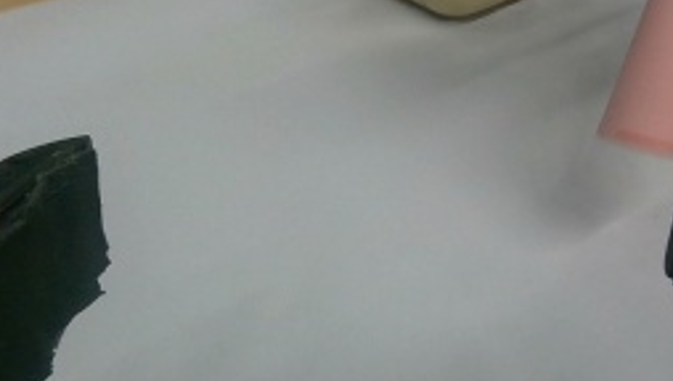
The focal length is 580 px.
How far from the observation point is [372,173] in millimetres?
244

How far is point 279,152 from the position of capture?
0.255 m

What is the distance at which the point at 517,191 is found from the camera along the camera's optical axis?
0.763 ft

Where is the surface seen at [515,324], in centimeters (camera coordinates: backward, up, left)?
(-19.1, -4.3, -5.8)

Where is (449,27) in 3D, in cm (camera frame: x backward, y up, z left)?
(-32.8, 9.5, -6.5)

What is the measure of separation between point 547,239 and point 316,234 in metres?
0.085

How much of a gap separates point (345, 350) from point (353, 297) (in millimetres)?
20

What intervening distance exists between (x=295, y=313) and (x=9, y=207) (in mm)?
135

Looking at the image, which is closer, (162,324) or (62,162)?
(62,162)

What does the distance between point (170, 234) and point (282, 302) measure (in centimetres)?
5.5

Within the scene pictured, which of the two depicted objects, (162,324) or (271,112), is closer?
(162,324)

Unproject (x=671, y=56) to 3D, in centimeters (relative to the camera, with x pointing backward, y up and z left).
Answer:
(-17.7, 4.2, -10.5)

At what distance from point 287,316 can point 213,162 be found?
0.283ft

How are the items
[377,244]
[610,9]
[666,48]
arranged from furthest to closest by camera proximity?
[610,9] → [377,244] → [666,48]

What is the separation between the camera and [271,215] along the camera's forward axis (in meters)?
0.229

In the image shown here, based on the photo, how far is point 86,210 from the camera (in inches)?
3.26

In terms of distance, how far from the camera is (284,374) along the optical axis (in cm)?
18.1

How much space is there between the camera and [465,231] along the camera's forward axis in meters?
0.219

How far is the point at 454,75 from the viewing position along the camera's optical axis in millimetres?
293

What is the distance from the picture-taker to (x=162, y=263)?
213mm

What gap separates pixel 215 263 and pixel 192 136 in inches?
3.03

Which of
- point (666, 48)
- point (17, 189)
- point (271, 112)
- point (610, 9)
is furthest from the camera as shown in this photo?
point (610, 9)

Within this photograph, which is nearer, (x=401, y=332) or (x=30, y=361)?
(x=30, y=361)
